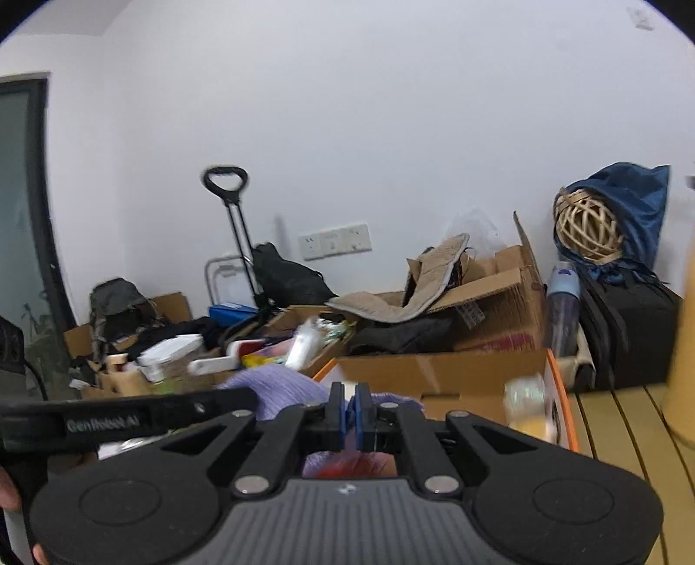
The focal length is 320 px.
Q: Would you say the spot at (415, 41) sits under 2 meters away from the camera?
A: yes
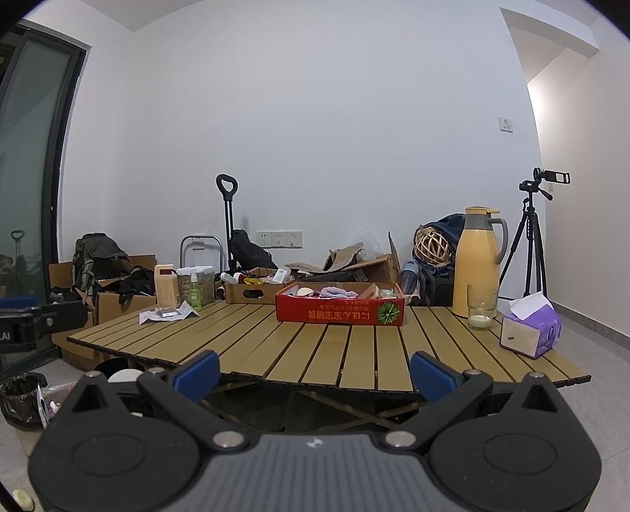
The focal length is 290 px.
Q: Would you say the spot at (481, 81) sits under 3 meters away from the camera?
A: yes
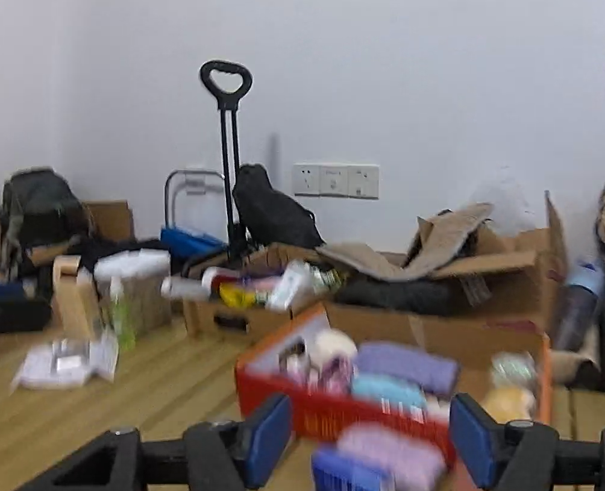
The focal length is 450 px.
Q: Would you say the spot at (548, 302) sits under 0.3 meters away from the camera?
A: no
